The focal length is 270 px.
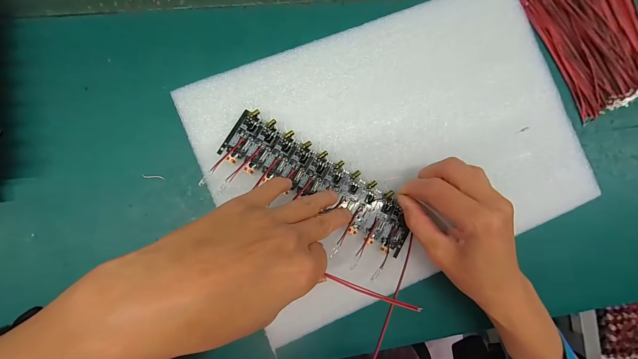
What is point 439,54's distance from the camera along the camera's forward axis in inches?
9.22

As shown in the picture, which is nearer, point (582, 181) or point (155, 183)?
point (155, 183)

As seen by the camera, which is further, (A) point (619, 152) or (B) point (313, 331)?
(A) point (619, 152)

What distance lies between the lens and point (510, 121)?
239mm

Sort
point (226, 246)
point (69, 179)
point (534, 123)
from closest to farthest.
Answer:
point (226, 246) < point (69, 179) < point (534, 123)

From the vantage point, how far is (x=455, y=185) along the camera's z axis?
18.3 cm

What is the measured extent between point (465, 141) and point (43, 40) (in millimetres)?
353

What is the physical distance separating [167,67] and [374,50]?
17.7 cm

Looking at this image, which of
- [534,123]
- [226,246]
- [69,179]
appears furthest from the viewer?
[534,123]

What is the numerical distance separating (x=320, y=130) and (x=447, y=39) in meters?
0.14

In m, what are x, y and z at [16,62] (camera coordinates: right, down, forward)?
(-0.232, -0.090, 0.206)

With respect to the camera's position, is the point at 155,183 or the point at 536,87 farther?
the point at 536,87

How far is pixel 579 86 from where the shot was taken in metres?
0.25

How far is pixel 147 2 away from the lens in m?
0.23

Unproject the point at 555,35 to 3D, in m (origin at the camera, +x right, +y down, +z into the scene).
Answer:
(0.225, -0.136, 0.255)

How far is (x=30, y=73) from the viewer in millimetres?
208

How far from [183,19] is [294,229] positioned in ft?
0.70

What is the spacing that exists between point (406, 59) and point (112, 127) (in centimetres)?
24.8

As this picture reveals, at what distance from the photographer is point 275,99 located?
22.0 cm

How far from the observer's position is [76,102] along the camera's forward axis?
8.27 inches

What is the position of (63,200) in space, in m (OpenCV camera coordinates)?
(-0.200, 0.016, 0.211)

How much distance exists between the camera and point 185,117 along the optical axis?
214mm

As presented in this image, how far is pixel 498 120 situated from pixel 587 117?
0.10 meters
